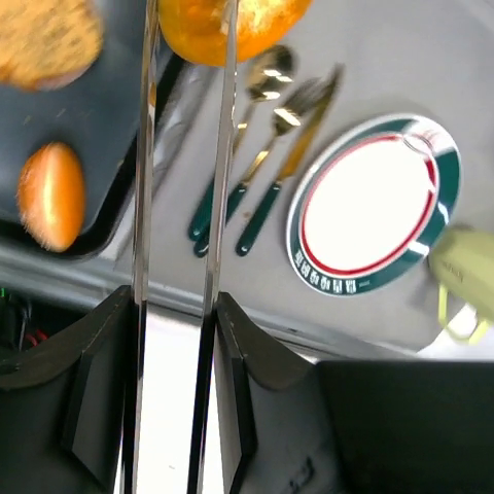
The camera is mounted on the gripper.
<question>How far is the plate at (x=373, y=203) from where the fingertips are? Report lengths in centimetres. Round it. Return JSON.</question>
<answer>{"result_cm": 35}</answer>
<question>lateral delta fingertips to the spoon at (x=273, y=67)
Report lengths in centimetres. Round it. Return JSON. Count left as positive.</question>
<answer>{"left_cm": -7}</answer>
<question>Horizontal alignment with the bread slice at (x=23, y=43) requires moving which way, left or right? Return JSON.</question>
<answer>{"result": "left"}</answer>
